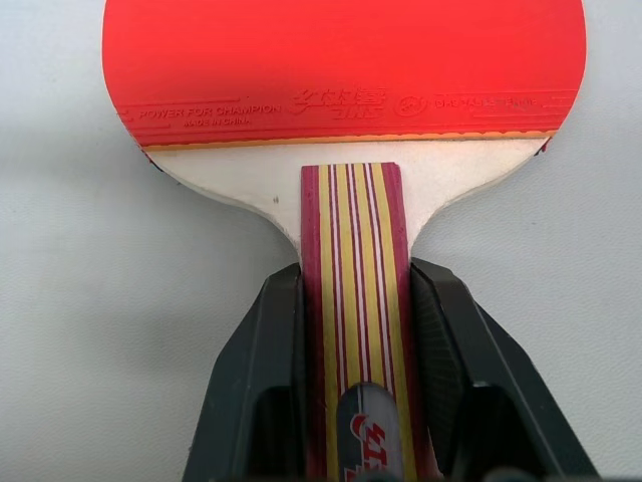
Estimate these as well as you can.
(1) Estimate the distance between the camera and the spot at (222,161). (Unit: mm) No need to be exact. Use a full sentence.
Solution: The spot at (222,161) has a depth from the camera of 102 mm.
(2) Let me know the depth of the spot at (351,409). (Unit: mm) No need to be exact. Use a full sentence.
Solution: The spot at (351,409) has a depth from the camera of 73 mm.
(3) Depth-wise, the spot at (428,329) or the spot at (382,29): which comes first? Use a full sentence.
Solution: In the depth comparison of the spot at (428,329) and the spot at (382,29), the closer one is the spot at (428,329).
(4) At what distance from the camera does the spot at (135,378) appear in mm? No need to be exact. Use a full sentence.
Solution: Measured from the camera, the spot at (135,378) is 102 mm away.
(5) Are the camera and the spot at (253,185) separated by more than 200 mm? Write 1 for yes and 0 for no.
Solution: 0
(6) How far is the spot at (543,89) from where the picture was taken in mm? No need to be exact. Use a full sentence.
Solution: The spot at (543,89) has a depth from the camera of 104 mm.
